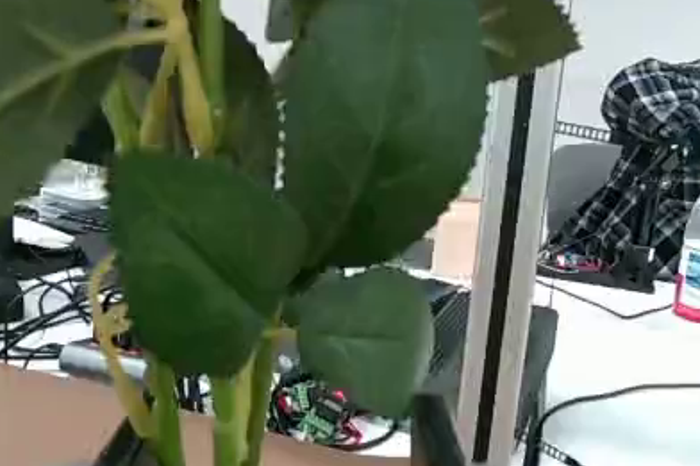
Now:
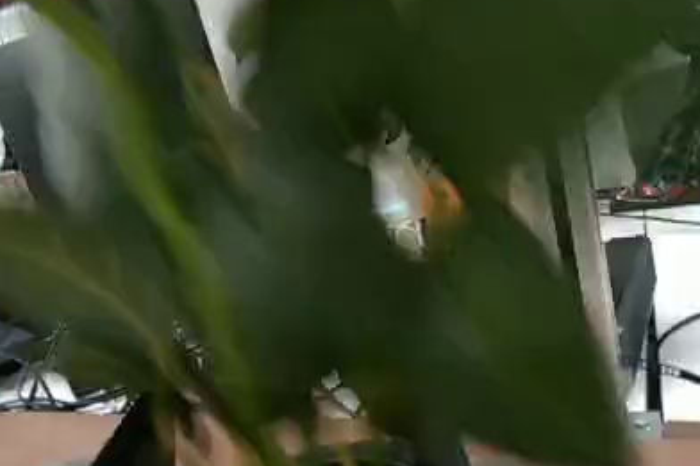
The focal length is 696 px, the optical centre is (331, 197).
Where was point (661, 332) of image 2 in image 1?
[547, 408]
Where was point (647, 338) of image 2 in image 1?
[533, 411]
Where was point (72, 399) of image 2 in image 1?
out of view
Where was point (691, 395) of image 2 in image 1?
out of view
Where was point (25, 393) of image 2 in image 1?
out of view
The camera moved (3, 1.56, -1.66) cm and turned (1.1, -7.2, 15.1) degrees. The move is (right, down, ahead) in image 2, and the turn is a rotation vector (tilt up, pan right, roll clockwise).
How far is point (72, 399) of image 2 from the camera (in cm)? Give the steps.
Match in image 1: out of view, so can't triangulate
Estimated depth ≈ 80.2 cm
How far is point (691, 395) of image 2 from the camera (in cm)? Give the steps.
Match in image 1: out of view, so can't triangulate
Estimated depth ≈ 54.0 cm
